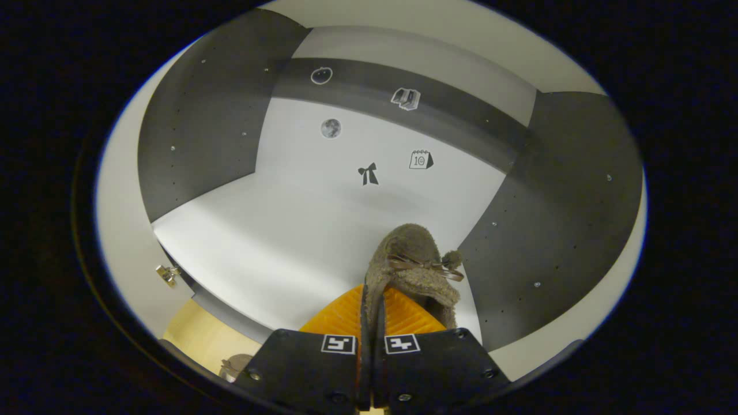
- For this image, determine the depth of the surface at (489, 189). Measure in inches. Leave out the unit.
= 11.3
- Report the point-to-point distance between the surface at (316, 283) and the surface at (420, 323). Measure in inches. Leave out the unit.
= 5.5
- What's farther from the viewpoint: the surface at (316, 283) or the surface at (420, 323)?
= surface at (316, 283)
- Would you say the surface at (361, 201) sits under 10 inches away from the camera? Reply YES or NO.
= NO
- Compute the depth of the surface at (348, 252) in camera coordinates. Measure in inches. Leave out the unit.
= 10.0
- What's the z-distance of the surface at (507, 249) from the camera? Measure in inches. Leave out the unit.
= 8.1
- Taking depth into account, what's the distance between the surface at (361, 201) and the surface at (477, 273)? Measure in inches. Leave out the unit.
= 10.2
